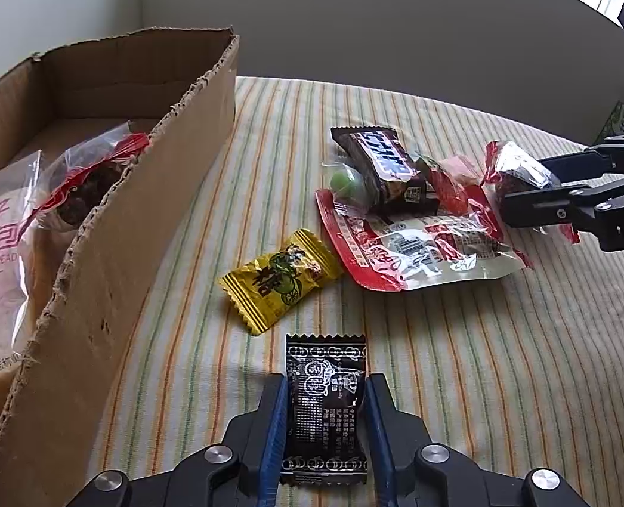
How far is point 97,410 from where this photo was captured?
0.10 meters

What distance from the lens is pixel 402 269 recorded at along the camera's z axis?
0.15m

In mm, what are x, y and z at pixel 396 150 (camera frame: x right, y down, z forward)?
(46, -57, 193)

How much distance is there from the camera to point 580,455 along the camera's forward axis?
0.11 m

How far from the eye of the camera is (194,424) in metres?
0.11

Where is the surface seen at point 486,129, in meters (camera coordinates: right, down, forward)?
(0.147, -0.109, 0.276)

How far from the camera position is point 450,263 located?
151 millimetres

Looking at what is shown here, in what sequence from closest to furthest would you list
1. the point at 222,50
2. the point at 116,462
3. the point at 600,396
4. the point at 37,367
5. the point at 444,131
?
the point at 37,367, the point at 116,462, the point at 600,396, the point at 222,50, the point at 444,131

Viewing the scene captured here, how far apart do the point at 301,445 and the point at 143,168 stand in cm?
9.8

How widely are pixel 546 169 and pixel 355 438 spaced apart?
0.19 m

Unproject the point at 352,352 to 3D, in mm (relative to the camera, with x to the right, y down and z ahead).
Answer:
(13, 31, 113)

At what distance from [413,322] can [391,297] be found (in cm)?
1.5

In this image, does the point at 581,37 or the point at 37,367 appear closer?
the point at 37,367

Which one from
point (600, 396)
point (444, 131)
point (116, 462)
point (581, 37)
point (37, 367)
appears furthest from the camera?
point (581, 37)

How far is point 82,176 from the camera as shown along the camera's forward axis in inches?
3.73

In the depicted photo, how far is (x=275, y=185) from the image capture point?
0.19m

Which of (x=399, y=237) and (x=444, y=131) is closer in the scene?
(x=399, y=237)

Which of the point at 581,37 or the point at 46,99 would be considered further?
the point at 581,37

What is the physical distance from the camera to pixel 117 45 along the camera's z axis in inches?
7.48

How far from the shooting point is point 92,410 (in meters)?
0.09

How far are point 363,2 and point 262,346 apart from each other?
66.7 cm

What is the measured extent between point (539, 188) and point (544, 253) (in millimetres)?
39

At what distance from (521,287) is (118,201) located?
7.16 inches
